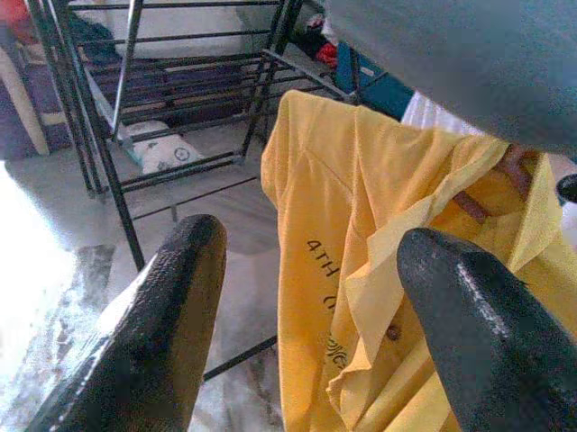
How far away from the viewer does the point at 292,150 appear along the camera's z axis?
0.288m

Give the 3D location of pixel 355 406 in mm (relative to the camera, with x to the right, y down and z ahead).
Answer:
(47, 142, 270)

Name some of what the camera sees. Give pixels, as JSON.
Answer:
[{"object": "yellow shirt", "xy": [361, 271]}]

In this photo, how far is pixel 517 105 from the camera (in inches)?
2.82

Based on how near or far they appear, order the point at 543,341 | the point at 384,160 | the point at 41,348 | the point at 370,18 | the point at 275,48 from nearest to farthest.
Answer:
the point at 543,341
the point at 370,18
the point at 384,160
the point at 41,348
the point at 275,48

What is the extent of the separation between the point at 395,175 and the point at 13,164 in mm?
1433

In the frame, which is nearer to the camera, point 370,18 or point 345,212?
point 370,18

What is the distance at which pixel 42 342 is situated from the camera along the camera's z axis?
79.8 cm

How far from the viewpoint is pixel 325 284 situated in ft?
1.025

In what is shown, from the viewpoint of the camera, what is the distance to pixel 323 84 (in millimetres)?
807

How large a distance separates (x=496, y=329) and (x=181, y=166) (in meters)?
1.272

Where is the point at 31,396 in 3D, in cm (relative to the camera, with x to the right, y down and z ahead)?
(-50.5, 35.4, 71.2)

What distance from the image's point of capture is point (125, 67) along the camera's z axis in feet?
1.274

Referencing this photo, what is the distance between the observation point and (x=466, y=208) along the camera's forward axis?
200mm

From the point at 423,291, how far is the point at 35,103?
1413 millimetres

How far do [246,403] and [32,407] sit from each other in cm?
40.3

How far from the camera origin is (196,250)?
0.078m

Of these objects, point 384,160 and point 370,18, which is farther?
point 384,160
